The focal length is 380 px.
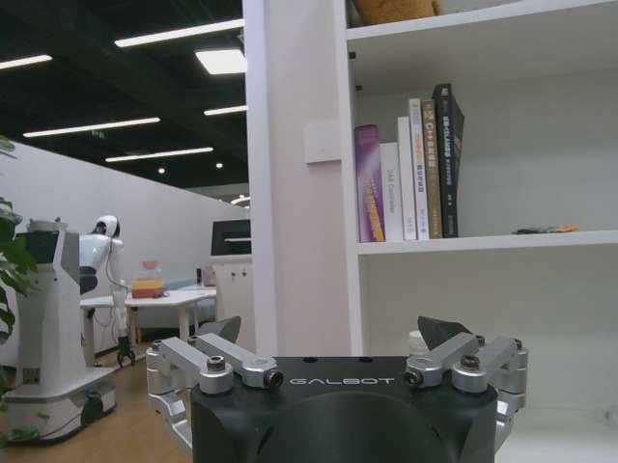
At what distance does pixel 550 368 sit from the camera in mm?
756

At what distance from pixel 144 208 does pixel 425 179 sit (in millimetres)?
4902

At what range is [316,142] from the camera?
2.828ft

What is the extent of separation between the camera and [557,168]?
75.7 centimetres

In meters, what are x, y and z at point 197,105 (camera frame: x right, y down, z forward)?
(-1.779, -2.072, 5.984)

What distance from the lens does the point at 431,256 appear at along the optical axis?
0.81 meters

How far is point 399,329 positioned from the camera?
81.3cm

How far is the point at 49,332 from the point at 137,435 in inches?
32.11

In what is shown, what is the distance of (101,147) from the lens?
262.71 inches

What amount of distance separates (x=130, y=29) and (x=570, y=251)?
531.2cm

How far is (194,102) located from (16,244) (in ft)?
15.34

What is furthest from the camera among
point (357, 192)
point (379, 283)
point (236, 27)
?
point (236, 27)

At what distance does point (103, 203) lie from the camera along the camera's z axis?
432.8 cm

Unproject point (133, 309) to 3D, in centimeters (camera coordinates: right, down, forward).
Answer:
(-167.4, 69.0, 359.5)

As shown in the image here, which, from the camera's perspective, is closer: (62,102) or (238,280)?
(238,280)

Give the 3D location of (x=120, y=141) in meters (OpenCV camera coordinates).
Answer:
(-3.365, -1.692, 6.703)

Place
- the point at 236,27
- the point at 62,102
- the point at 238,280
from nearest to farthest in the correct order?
the point at 238,280 < the point at 236,27 < the point at 62,102

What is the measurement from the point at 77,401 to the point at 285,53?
2.47m

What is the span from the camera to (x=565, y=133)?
0.76m

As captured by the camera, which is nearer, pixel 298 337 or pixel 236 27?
pixel 298 337

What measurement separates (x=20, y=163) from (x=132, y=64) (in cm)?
208.0

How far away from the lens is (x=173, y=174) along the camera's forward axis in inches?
258.29

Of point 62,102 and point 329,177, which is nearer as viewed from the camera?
point 329,177
